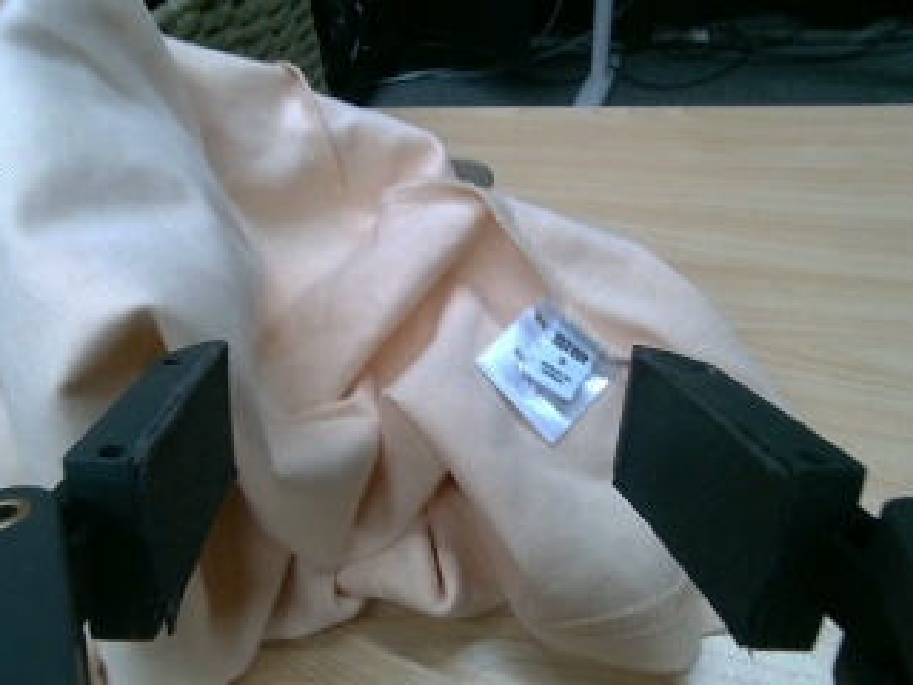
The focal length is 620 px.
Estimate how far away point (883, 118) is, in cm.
30.0
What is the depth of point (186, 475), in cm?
7.8
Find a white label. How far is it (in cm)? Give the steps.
Location: (546, 366)
Edges: (509, 330), (585, 407)
Apparent span = sqrt((585 - 509)^2 + (407 - 330)^2) = 108 px
Actual span: about 3.0 cm
Distance = focal length * actual span / apparent span = 620 * 3.0 / 108 = 17.2 cm
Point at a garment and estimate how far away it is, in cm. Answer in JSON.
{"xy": [203, 206], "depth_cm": 14.1}
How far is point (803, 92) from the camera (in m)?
1.417
